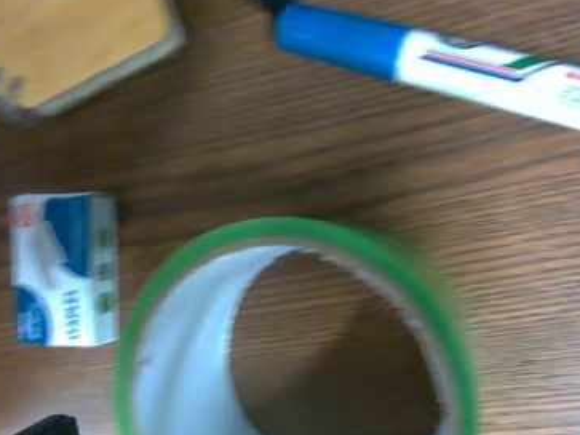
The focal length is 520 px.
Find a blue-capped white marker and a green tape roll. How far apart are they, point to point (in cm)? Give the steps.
Blue-capped white marker: pixel (529, 83), depth: about 13.4 cm
Green tape roll: pixel (297, 383), depth: about 17.1 cm
Difference in the image plane: about 10.7 cm
Depth difference = 17.1 - 13.4 = 3.7 cm
Total distance = sqrt(difference in the image plane^2 + depth difference^2) = sqrt(10.7^2 + 3.7^2) = 11.3 cm
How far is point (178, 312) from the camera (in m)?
0.135
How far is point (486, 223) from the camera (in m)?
0.153
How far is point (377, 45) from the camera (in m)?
0.146
